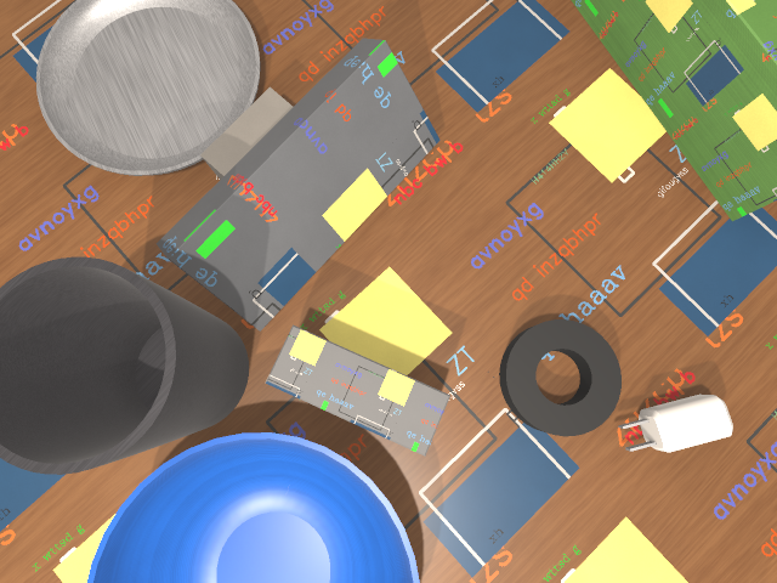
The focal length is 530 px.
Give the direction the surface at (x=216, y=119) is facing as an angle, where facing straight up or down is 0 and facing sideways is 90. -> 1 degree
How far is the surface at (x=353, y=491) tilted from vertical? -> 36 degrees
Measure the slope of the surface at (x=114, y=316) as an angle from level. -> 88 degrees
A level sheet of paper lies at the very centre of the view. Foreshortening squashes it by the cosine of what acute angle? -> 10 degrees
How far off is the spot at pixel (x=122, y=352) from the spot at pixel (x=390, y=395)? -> 6.2 in
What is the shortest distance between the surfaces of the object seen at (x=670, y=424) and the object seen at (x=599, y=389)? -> 0.4 in
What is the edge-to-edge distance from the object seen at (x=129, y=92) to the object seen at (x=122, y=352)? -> 3.3 in
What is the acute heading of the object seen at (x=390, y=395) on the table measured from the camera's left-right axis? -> 24 degrees
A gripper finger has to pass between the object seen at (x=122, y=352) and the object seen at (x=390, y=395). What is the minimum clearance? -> 0.8 in
